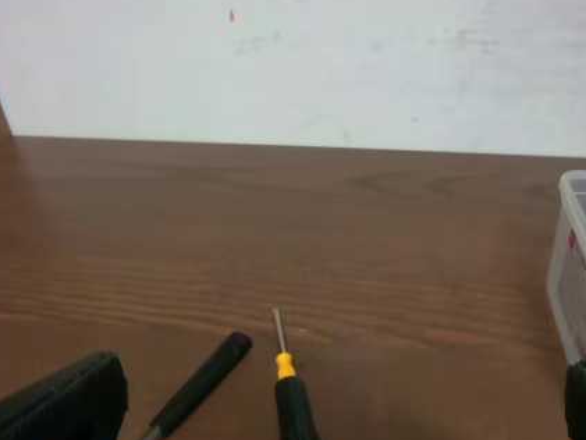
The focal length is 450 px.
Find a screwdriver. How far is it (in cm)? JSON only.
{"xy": [305, 435], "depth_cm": 24.9}
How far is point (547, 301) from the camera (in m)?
0.359
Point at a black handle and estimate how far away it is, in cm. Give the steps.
Pixel: (234, 347)
Edge pixels: (160, 428), (245, 336)
Apparent size = sqrt((245 - 160)**2 + (428 - 336)**2) = 125 px
Real size ~ 7.7 cm
Distance = focal length * real size / apparent size = 450 * 7.7 / 125 = 27.7 cm
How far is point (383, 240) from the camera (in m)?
0.430
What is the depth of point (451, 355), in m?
0.313
